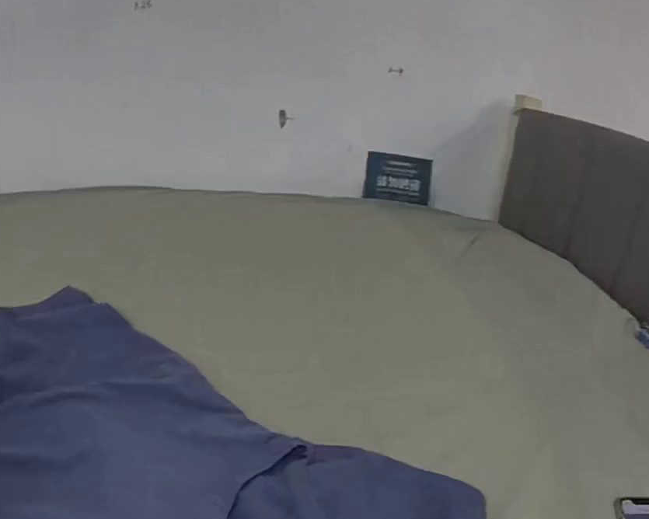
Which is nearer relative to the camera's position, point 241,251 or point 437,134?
point 241,251

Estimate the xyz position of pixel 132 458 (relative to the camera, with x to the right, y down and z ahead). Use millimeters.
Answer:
(-129, 135, 260)

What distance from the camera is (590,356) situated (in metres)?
0.514

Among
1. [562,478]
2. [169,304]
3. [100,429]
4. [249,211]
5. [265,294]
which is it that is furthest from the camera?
[249,211]

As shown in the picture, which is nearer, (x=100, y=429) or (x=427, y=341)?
(x=100, y=429)

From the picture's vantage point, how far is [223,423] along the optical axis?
307mm

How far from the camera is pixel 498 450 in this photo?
1.150 ft

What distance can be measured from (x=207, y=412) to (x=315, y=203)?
0.731 metres

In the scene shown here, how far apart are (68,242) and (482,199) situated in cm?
103.2

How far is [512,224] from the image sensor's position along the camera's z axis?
1.050 meters

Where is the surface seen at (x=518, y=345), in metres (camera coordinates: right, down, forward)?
(0.243, 0.092, 0.517)

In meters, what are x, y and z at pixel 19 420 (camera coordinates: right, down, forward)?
(-0.230, 0.118, 0.263)

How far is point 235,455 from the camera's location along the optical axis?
0.284 meters

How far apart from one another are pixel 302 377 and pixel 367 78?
879mm

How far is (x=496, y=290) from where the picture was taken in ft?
2.163

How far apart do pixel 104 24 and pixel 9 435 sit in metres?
1.011

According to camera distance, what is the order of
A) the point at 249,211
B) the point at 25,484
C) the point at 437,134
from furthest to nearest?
the point at 437,134 → the point at 249,211 → the point at 25,484

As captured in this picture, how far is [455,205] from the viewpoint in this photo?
120.8 cm

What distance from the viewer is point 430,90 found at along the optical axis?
1096mm

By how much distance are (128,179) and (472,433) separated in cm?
99.1

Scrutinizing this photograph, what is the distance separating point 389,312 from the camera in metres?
0.548

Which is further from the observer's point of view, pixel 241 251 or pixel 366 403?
pixel 241 251

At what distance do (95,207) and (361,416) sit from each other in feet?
2.432
